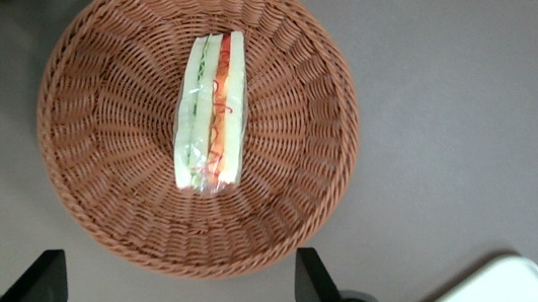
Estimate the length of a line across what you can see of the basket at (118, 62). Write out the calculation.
Physical span ≈ 29.0 cm
Edge pixels: (37, 122), (357, 122)
Span in pixels = 357 - 37 = 320 px
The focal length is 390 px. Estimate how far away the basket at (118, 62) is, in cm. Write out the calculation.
Distance = focal length × physical span / span in pixels = 390 × 29.0 / 320 = 35.3 cm
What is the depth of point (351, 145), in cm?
35.5
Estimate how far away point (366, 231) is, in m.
0.438
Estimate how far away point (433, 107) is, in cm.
40.4
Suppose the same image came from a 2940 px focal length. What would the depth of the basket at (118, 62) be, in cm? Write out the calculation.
Distance = focal length × physical span / span in pixels = 2940 × 29.0 / 320 = 266.4 cm
